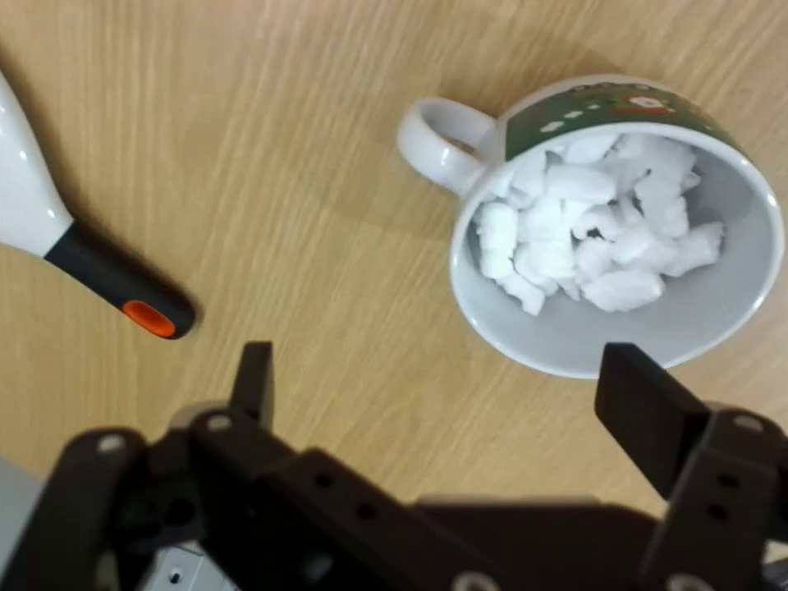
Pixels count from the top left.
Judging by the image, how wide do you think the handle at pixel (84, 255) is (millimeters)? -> Around 31 mm
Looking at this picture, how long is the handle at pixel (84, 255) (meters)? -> Around 0.099 m
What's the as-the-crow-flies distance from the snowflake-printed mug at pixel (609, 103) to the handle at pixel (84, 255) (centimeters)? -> Around 30.0 cm
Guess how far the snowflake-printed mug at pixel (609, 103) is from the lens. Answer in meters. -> Around 0.220 m
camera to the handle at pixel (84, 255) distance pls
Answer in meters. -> Around 0.375 m
